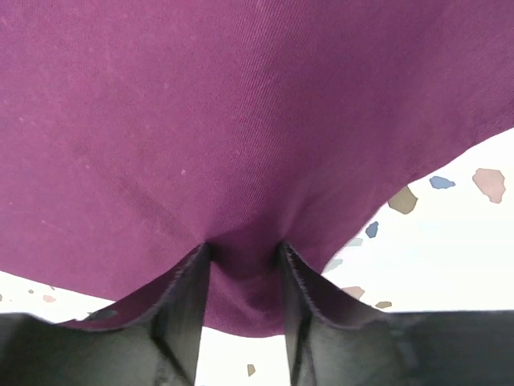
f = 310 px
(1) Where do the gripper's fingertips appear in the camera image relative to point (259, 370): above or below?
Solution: above
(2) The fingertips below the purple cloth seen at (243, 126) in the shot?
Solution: yes
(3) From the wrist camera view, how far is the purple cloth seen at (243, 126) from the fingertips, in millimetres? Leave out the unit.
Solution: 60
